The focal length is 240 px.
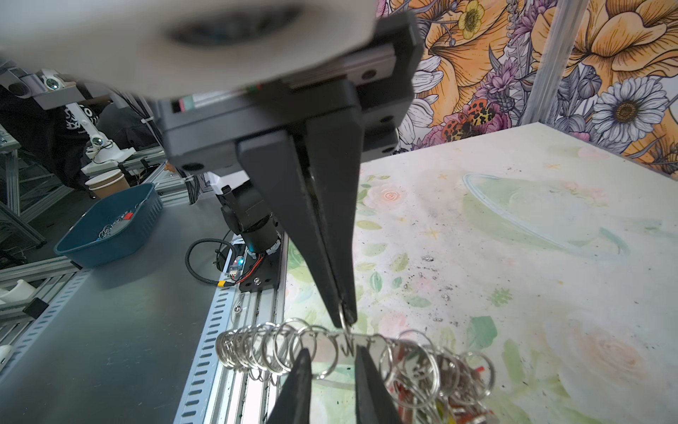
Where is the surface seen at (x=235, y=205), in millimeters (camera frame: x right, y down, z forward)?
(-146, -26, 360)

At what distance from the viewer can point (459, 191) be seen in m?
0.51

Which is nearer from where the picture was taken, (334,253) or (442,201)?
(334,253)

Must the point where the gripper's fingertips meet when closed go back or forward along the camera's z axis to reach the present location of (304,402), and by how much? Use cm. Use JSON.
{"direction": "back", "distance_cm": 2.6}

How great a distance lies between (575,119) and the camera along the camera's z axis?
0.61 meters

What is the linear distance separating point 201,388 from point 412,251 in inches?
14.29

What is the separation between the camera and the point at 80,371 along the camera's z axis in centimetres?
36.3

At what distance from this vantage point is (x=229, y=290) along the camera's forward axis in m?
0.42

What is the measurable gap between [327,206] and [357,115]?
0.03 meters

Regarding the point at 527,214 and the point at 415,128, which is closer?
the point at 527,214

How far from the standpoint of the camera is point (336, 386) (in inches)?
11.22

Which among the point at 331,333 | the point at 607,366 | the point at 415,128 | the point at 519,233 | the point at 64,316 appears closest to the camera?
the point at 331,333

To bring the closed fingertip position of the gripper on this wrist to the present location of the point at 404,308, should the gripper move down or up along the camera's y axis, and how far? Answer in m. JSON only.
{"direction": "down", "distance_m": 0.062}

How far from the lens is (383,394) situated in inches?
2.59

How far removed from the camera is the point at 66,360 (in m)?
0.38

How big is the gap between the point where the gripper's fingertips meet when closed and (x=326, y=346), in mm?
14

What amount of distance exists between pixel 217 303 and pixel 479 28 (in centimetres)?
80.2

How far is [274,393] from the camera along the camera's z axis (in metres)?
0.30

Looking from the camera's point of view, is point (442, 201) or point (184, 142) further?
point (442, 201)

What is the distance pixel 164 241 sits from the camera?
0.57 m

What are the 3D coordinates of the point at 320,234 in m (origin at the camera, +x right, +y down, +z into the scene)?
(-0.004, 0.004, 0.095)

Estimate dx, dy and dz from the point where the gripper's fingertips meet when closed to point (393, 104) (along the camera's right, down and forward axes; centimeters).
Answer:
(2.7, -9.8, 0.7)

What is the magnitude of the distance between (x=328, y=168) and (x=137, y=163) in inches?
50.02

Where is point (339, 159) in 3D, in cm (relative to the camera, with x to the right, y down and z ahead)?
(0.3, -2.2, 8.6)

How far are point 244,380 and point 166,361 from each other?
0.13 metres

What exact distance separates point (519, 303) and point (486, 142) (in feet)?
1.52

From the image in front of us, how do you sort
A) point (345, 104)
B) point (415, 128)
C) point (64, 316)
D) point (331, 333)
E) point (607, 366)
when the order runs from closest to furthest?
point (345, 104) → point (331, 333) → point (607, 366) → point (64, 316) → point (415, 128)
